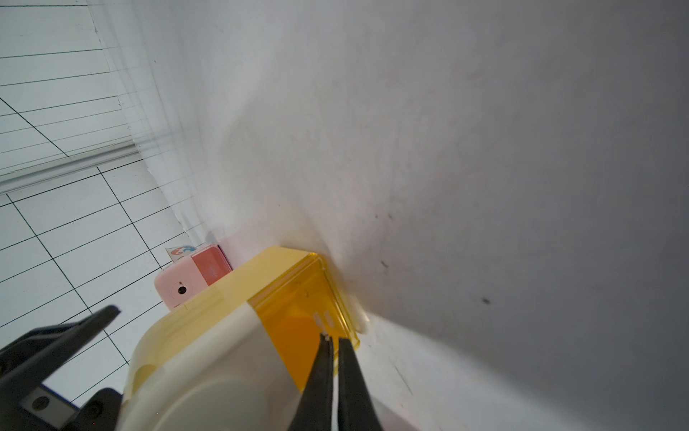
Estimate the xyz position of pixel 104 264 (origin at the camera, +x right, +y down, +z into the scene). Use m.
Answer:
(-0.605, 0.118, 0.632)

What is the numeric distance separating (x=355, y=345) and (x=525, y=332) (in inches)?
3.17

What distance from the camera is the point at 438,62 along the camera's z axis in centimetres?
4.2

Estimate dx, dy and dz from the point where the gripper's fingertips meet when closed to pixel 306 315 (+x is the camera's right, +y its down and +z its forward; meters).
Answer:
(-0.013, -0.012, 0.005)

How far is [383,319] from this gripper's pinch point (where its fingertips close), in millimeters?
22

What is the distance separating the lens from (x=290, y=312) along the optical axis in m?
0.10

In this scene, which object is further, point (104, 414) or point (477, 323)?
point (104, 414)

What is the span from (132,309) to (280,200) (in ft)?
2.60

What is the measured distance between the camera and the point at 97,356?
607mm

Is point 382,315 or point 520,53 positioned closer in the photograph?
point 520,53

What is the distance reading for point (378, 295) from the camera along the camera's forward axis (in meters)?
0.09

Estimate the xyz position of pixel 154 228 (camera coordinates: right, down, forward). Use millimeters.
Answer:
(-524, 34, 698)

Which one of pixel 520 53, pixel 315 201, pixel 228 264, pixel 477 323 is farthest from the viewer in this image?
pixel 228 264

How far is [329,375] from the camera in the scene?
0.245ft

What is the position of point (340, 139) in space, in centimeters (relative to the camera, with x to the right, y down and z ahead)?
(0.1, -2.0, 6.6)

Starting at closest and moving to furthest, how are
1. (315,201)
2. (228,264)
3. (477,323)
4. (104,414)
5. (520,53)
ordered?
(520,53) < (477,323) < (315,201) < (104,414) < (228,264)

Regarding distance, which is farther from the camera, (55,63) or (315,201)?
(55,63)

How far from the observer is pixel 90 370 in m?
0.60

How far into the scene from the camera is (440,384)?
8.5 centimetres

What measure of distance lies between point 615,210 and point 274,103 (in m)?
0.08

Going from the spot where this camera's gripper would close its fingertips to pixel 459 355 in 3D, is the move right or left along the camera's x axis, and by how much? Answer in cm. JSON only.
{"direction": "right", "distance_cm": 3.6}

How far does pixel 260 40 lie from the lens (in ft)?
0.23

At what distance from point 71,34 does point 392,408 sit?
0.51m

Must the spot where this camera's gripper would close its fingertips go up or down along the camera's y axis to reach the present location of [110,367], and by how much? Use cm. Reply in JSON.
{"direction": "down", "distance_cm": 31.2}

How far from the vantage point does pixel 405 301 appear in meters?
0.08

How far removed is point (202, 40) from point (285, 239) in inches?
3.54

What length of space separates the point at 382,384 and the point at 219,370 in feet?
0.27
